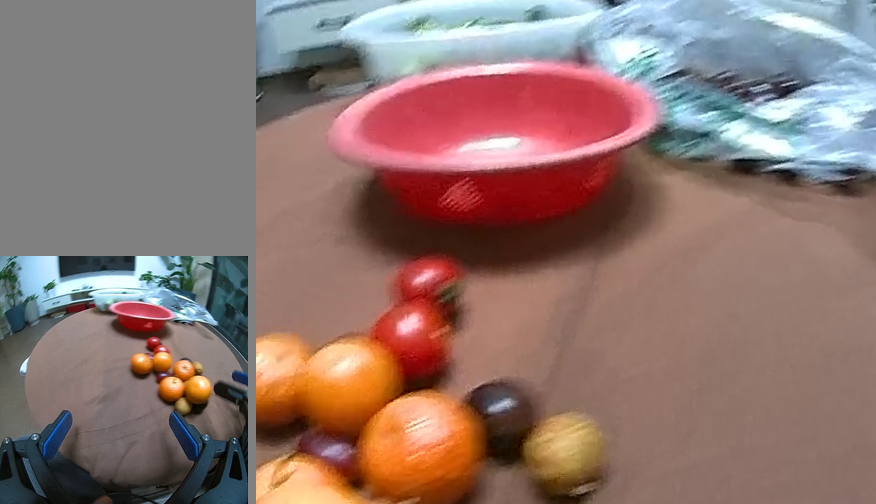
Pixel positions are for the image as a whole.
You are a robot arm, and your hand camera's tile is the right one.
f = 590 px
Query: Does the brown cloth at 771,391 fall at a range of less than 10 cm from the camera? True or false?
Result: False
